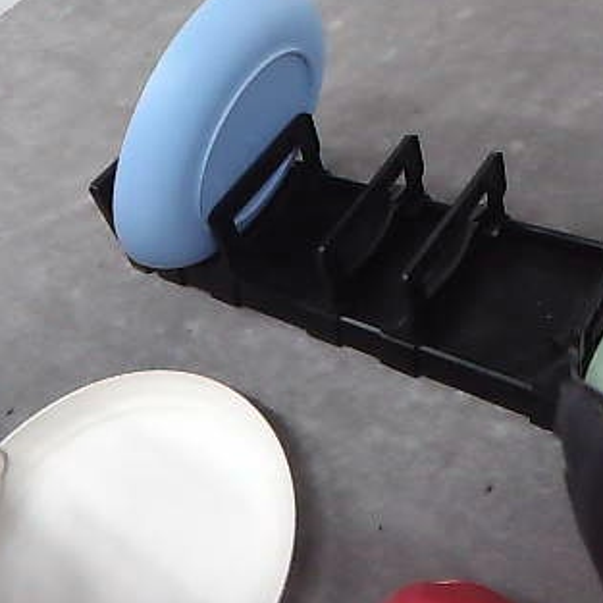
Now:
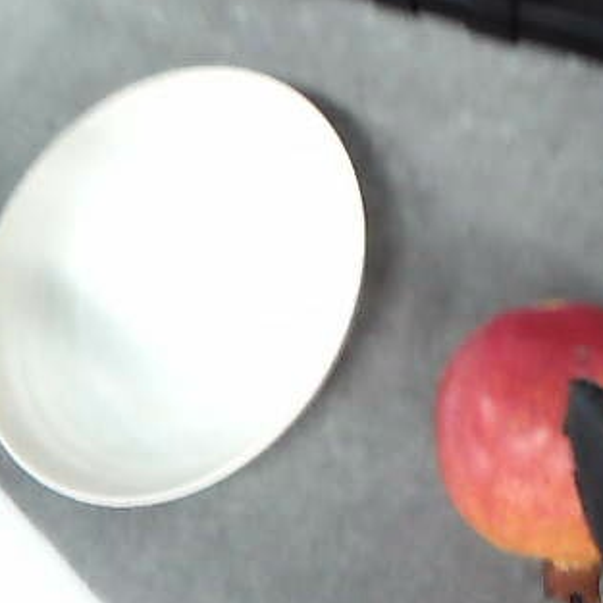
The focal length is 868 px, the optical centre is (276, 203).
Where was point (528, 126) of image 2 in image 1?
[427, 441]
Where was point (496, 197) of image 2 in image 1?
[400, 498]
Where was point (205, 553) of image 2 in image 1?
out of view
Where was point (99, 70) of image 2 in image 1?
[63, 366]
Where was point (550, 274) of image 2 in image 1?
[443, 567]
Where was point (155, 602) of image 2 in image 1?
out of view
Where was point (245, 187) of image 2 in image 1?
[187, 477]
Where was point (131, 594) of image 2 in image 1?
out of view
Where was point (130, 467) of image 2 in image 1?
out of view
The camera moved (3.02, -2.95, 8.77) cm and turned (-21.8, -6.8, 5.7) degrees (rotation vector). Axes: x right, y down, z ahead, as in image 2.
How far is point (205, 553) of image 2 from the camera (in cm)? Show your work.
Same point in image 1: out of view, so can't triangulate
Depth ~ 34.9 cm
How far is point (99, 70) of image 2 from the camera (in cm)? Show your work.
Same point in image 1: (63, 366)
Lens distortion: small
Without the rotation = (63, 366) rotated by (21.8, 6.8, -5.7) degrees = (171, 47)
Parallax in x = 171 - 99 = 72 px
Pixels from centre = 171 - 276 = -105 px
Depth = (focal length * move right - pixels from centre * move ahead) / parallax = (868 * 3.02 - (-105) * 8.77) / 72 = (2621.36 - (-920.85)) / 72 = 3542.21 / 72 = 49.2 cm
